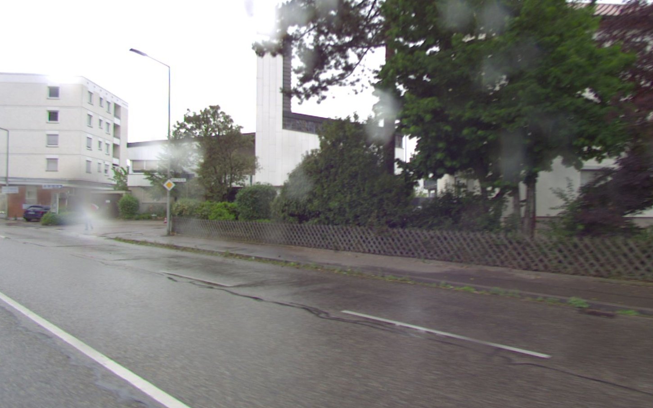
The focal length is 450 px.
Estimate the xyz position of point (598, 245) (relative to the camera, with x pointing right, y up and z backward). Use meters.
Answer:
(5.56, -0.83, -9.01)

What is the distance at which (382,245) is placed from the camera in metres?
13.0

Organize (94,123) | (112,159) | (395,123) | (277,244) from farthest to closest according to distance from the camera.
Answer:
(112,159)
(94,123)
(277,244)
(395,123)

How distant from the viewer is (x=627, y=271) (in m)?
8.62

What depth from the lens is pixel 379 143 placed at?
13.6 meters

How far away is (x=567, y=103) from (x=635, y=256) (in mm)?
3237

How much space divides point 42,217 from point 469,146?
117 feet

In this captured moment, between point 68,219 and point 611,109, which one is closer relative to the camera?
point 611,109

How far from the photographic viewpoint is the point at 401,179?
12.8 m

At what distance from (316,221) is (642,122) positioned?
9.55m

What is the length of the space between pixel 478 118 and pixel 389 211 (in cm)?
373

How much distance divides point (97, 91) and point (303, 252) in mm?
54288

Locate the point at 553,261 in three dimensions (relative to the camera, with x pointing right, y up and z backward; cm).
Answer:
(491, -120, -958)

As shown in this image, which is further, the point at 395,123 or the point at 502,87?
the point at 395,123

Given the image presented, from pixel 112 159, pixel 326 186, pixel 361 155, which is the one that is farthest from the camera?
pixel 112 159

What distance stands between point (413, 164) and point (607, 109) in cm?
584

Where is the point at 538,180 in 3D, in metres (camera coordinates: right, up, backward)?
(5.25, 0.58, -10.91)

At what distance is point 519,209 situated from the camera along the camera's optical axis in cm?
1121

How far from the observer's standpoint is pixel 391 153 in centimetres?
1471

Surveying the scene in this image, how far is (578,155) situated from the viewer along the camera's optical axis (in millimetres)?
13542

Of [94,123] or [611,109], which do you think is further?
[94,123]

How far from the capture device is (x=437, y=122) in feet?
36.3

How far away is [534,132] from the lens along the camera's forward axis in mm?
10956
